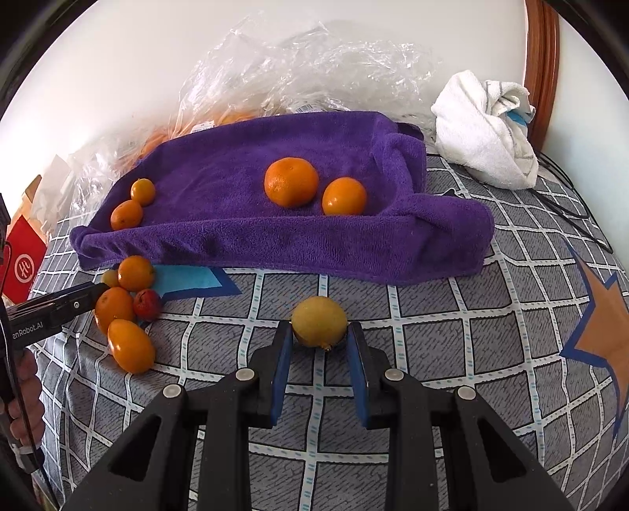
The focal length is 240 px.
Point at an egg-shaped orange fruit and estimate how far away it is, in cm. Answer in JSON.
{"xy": [344, 195], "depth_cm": 16.1}
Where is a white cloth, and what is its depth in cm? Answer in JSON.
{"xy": [477, 135], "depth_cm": 17.6}
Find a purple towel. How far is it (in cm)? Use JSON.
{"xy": [210, 213], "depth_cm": 20.3}
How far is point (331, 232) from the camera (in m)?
0.136
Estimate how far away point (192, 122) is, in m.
0.320
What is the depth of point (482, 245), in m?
0.132
